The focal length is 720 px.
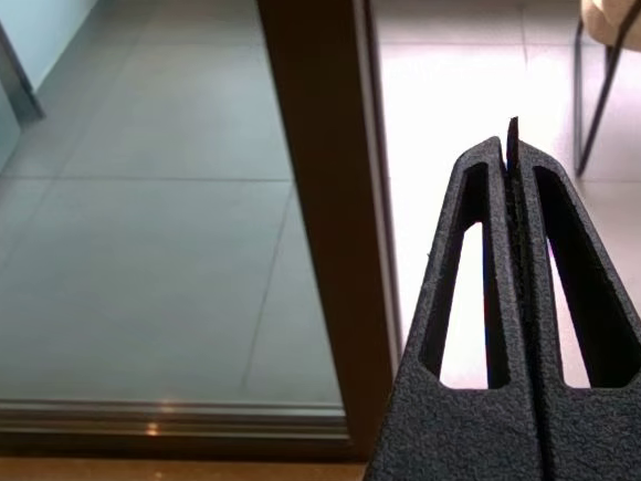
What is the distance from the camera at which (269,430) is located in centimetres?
111.6

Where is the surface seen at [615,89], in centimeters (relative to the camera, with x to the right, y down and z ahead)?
(77.8, -40.1, 180.6)

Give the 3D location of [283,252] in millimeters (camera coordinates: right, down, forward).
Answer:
(-36, 13, 776)

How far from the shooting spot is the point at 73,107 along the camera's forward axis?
69.8cm

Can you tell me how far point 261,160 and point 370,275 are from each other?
0.165 metres

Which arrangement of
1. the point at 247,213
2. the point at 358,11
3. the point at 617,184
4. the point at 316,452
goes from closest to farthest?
the point at 358,11 → the point at 247,213 → the point at 316,452 → the point at 617,184

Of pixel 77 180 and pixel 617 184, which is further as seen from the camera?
pixel 617 184

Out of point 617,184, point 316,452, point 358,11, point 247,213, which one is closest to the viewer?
point 358,11

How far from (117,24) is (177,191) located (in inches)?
7.02

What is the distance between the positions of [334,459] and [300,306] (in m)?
0.374

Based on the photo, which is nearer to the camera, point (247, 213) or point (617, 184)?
point (247, 213)

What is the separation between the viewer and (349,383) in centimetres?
92.3

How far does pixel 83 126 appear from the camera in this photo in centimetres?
70.9

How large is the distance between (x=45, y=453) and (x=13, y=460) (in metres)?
0.061

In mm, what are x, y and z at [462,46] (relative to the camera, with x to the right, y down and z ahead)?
(407, -556, 2024)

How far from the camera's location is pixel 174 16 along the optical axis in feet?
1.918

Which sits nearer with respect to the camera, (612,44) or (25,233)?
(25,233)

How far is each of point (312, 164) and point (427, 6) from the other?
1.717 m

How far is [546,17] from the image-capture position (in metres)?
2.071

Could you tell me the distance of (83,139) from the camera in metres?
0.720

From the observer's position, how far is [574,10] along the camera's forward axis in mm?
2055

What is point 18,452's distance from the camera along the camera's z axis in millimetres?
1253

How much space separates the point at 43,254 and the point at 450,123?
1176 millimetres
